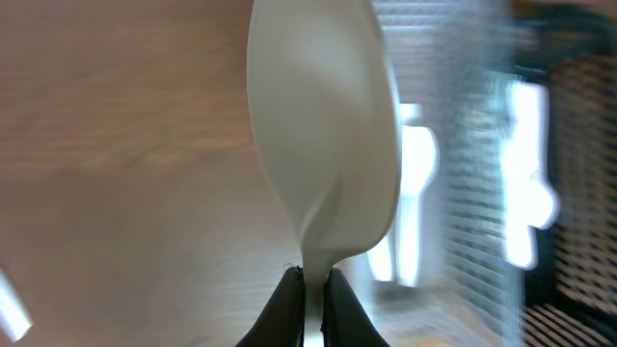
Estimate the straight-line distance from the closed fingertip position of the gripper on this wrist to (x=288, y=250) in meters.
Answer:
0.23

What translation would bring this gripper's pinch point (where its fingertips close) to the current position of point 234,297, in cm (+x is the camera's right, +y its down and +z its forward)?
(-7.6, 9.0, 21.9)

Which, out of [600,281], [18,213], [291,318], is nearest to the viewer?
[291,318]

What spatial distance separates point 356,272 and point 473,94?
21.3 centimetres

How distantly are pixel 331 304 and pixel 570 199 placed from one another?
0.38 m

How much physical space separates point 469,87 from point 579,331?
275 millimetres

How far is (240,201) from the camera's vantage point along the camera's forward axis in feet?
1.02

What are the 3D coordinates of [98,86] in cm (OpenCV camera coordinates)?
(-20.5, -8.5, 29.9)

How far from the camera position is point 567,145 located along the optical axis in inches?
12.91

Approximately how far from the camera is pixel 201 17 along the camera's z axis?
30.7 cm

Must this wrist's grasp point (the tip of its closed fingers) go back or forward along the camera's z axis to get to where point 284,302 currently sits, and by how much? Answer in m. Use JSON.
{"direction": "back", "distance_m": 0.026}

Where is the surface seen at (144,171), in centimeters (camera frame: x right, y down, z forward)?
(-16.3, -0.4, 30.4)

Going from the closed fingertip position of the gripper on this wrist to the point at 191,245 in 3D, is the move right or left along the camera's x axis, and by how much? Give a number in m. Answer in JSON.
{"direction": "left", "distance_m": 0.118}

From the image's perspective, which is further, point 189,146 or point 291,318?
point 189,146

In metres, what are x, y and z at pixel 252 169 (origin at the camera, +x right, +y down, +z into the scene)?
(-0.059, -0.006, 0.313)

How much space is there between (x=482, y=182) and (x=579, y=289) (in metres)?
0.16

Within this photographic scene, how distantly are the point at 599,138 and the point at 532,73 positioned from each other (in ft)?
0.29

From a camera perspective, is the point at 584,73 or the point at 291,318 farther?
the point at 584,73

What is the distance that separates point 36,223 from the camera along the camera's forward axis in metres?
0.29

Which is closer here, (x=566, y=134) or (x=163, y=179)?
(x=163, y=179)

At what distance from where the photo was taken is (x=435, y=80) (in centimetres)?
32.4

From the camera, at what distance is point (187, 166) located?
0.31m

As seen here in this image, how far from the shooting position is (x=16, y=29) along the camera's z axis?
293 millimetres

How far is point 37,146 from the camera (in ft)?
0.97

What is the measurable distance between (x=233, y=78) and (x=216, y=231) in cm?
15.3

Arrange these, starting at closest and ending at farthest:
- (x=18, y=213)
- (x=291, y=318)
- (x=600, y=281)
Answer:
(x=291, y=318) < (x=18, y=213) < (x=600, y=281)

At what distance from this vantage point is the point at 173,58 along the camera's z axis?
305mm
